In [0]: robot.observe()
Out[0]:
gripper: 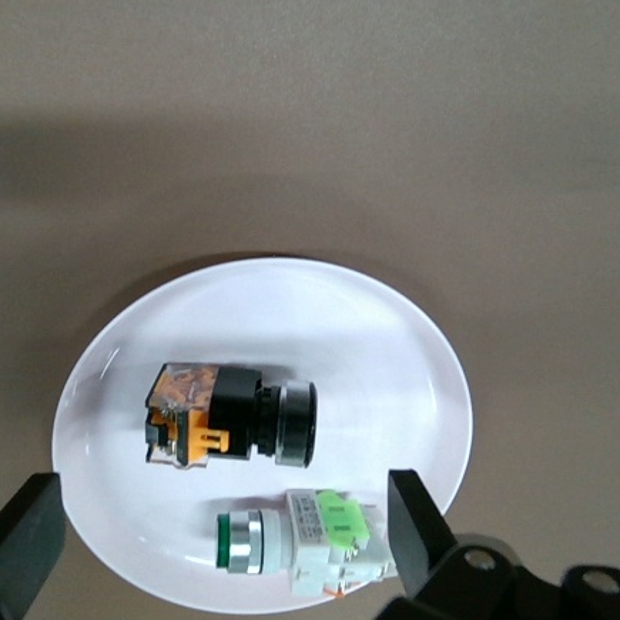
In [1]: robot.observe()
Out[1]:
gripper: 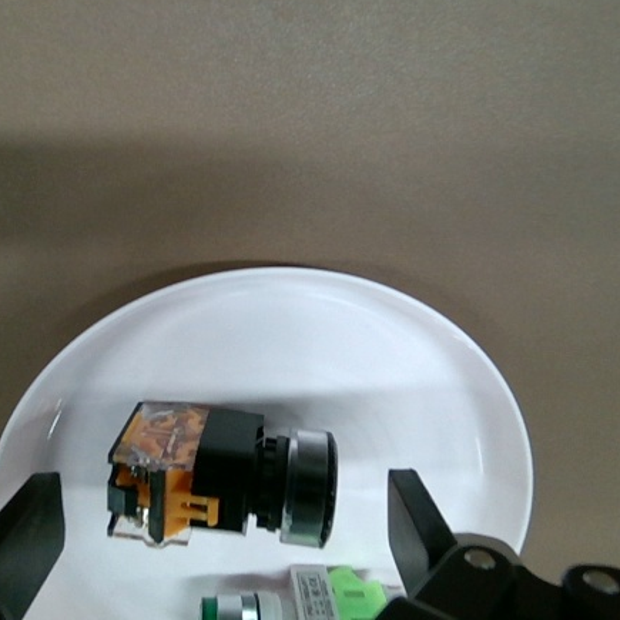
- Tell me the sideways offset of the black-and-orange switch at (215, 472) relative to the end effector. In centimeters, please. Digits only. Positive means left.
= 0.2
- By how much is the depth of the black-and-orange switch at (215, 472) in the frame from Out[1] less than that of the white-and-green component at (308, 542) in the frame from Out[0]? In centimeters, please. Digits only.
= 8.8
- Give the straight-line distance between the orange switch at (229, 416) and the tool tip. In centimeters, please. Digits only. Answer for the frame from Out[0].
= 4.7
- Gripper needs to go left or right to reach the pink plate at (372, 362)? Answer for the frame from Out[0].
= right
